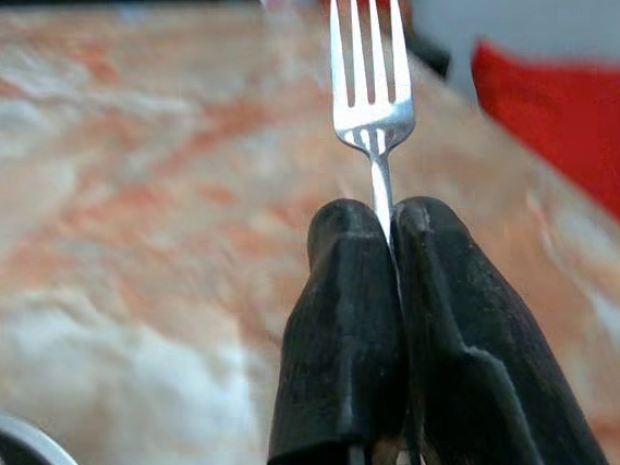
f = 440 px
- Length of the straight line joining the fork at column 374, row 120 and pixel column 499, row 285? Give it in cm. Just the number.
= 6.6
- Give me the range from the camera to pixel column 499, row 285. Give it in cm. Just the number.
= 6.7
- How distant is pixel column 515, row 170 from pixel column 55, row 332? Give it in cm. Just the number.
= 33.7
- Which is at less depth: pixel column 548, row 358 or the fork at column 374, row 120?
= pixel column 548, row 358
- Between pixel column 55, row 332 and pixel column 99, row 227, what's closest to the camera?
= pixel column 55, row 332
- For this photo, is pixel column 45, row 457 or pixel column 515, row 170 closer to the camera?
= pixel column 45, row 457
